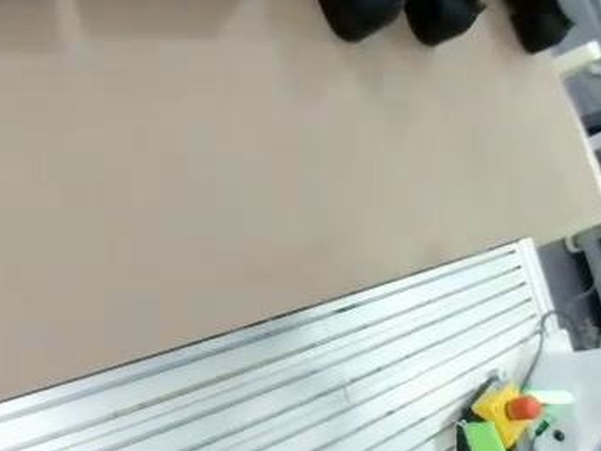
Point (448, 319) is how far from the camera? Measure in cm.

Estimated at 92.1 cm.

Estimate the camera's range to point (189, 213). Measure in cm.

Roughly 55.4 cm.

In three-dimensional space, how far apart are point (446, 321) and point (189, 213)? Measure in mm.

They're about 508 mm apart.

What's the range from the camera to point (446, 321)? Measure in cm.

Maybe 91.9 cm.

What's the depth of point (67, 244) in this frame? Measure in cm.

Looks like 47.8 cm.

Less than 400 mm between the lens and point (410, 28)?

no

